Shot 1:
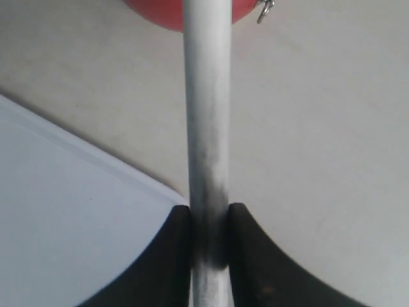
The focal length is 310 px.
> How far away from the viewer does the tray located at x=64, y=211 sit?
Estimated at 283 millimetres.
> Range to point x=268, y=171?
It's 272 millimetres away.
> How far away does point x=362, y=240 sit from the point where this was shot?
269 millimetres or so.
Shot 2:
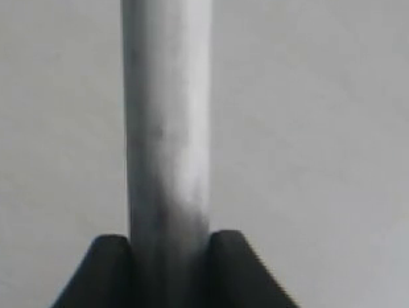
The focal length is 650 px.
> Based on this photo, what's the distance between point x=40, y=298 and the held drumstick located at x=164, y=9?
216 millimetres or so.
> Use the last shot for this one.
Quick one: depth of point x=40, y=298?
279 millimetres from the camera.
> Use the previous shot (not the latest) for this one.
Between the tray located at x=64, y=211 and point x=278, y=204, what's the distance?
About 189 millimetres, straight-line.
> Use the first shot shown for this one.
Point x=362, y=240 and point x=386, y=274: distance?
35 millimetres or so.
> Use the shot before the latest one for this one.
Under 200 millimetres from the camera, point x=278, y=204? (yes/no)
no
